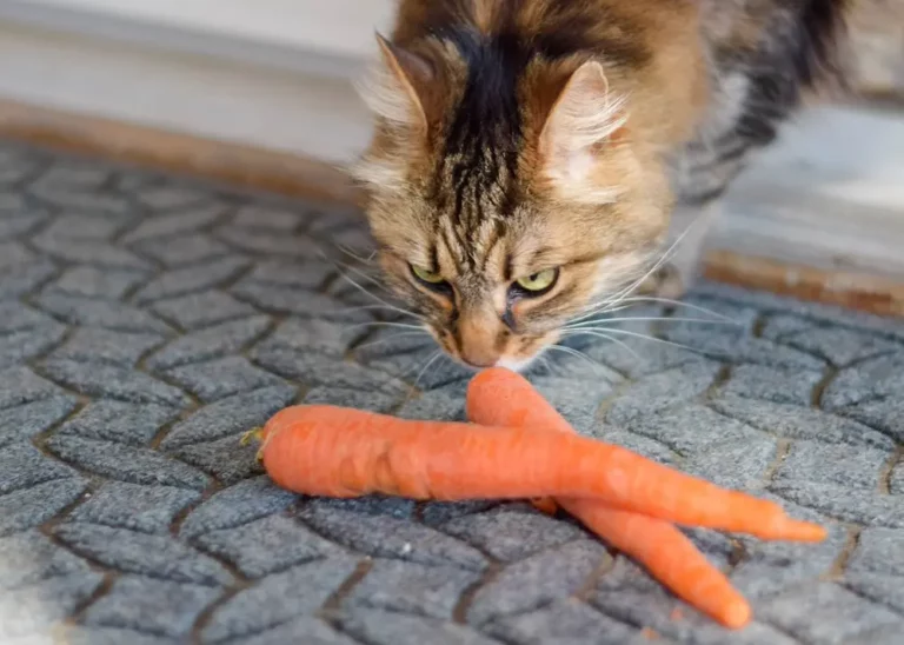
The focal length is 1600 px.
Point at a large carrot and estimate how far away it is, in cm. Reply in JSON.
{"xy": [491, 469], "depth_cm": 56.6}
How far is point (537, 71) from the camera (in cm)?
61.7
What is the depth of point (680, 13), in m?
0.673
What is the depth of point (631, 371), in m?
0.691
